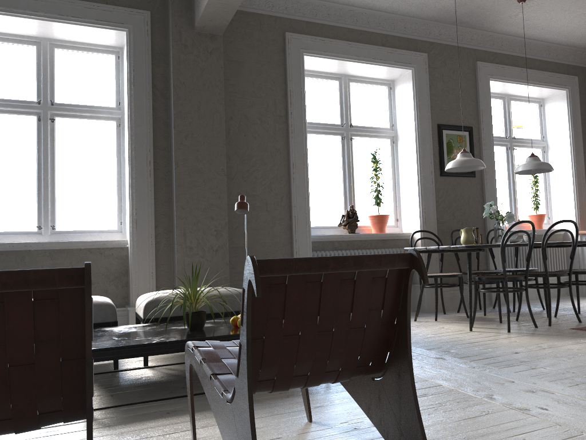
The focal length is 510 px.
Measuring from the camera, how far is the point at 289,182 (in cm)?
510

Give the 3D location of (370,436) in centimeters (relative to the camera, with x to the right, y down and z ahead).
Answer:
(21, 83, 195)

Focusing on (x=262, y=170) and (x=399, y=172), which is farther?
(x=399, y=172)

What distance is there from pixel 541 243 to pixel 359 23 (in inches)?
118

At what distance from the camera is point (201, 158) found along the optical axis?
4.56m

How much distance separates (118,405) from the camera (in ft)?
8.13

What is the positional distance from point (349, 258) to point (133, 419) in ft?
4.98

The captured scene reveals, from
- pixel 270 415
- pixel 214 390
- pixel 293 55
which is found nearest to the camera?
pixel 214 390

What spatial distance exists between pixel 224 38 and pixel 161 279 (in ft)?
7.84

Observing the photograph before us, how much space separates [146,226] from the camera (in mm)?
4485

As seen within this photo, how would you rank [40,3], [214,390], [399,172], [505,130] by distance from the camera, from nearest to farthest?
[214,390]
[40,3]
[399,172]
[505,130]

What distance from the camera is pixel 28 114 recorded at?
4546 mm

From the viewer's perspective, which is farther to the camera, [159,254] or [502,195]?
[502,195]

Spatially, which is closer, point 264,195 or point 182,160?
point 182,160

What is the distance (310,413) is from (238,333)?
0.75 meters

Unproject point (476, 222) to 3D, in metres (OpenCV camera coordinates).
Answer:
(1.93, 0.02, 6.06)

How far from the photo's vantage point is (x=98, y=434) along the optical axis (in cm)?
210

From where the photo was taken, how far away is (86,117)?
4.74 metres

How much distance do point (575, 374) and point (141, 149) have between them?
148 inches

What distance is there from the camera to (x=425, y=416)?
7.10 ft

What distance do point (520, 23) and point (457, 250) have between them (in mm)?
3159

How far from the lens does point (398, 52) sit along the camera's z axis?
5.74 metres

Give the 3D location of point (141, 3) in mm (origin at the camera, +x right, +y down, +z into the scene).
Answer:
(-1586, -1983, 4640)
